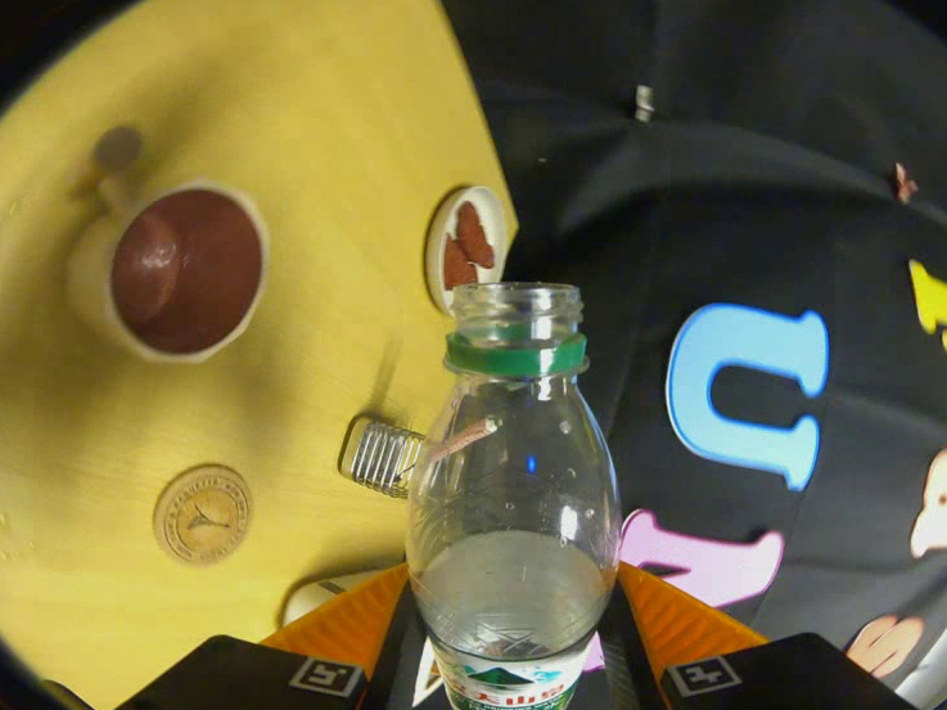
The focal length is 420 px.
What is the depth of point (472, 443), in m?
0.095
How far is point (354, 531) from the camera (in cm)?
43.9
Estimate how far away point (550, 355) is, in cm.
9.0
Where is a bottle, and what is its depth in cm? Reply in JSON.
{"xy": [514, 521], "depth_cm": 9.2}
